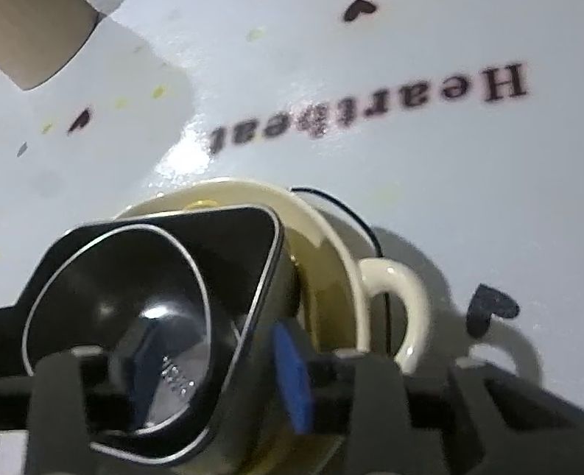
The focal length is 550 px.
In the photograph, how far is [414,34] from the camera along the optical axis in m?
0.368

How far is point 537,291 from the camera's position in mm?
246

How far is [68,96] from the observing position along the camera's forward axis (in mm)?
588

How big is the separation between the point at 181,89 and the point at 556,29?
32.1cm

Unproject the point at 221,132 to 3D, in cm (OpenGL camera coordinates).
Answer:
(-5.4, 8.1, -41.8)

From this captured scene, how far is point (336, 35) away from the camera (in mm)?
408

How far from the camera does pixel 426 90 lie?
0.339 meters

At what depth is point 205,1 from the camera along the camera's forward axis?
538 mm

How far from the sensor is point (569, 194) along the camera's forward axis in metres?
0.259

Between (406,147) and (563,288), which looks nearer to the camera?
(563,288)

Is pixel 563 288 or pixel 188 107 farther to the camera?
pixel 188 107

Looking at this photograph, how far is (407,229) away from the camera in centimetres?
30.0

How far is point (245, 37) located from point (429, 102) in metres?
0.209

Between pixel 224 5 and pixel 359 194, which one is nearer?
pixel 359 194

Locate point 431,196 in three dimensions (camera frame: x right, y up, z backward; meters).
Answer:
(0.079, 0.022, -0.301)

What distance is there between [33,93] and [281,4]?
38.3 cm

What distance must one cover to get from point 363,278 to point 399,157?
0.154 m

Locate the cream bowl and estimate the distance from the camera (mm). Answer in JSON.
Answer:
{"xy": [325, 265], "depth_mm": 196}
